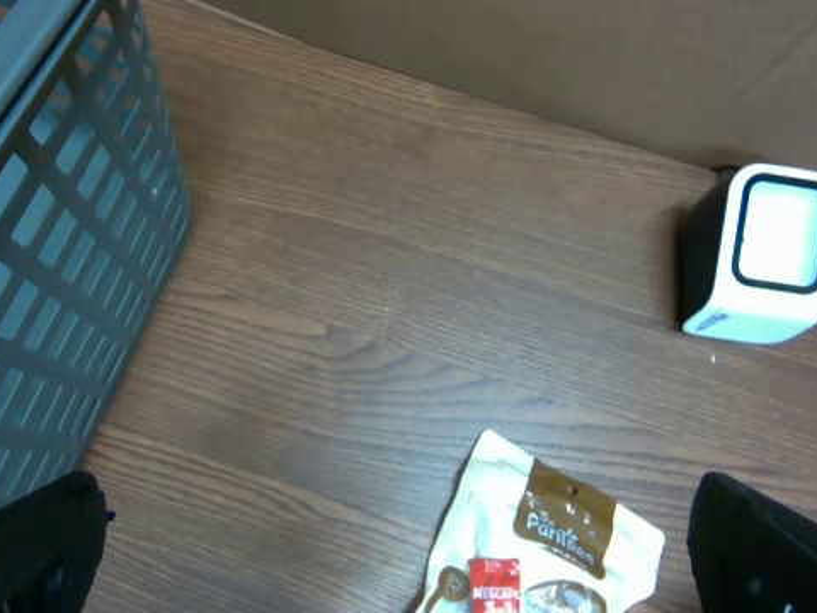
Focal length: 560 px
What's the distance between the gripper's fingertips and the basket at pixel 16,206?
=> 20.0 cm.
